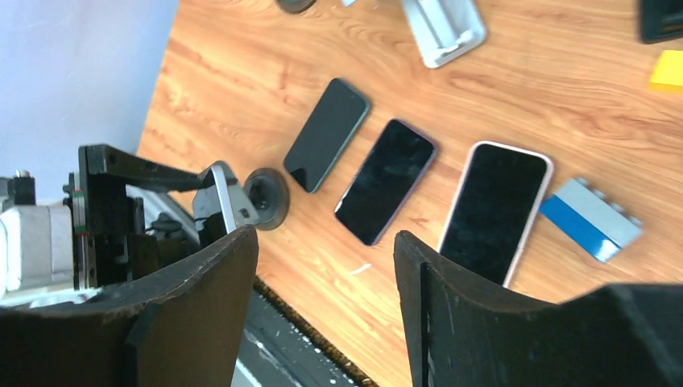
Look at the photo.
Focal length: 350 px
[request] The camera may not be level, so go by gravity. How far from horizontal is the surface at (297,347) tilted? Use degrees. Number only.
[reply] 0
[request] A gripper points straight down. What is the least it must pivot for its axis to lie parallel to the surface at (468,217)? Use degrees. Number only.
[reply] 90
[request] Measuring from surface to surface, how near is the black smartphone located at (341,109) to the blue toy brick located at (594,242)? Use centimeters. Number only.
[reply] 21.6
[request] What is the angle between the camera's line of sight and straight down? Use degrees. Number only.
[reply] 32
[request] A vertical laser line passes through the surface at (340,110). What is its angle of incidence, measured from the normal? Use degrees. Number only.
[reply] 1
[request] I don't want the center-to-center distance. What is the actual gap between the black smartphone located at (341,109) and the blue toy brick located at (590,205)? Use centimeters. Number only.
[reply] 22.1
